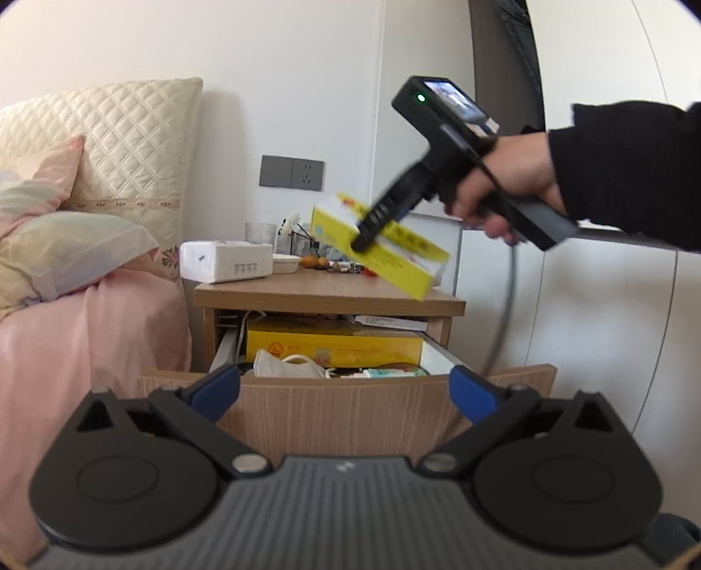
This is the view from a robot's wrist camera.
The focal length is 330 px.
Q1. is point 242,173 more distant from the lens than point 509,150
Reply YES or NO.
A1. YES

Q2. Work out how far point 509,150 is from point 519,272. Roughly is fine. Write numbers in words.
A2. six hundred seventy-five millimetres

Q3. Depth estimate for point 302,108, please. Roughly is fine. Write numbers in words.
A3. eight hundred eighteen millimetres

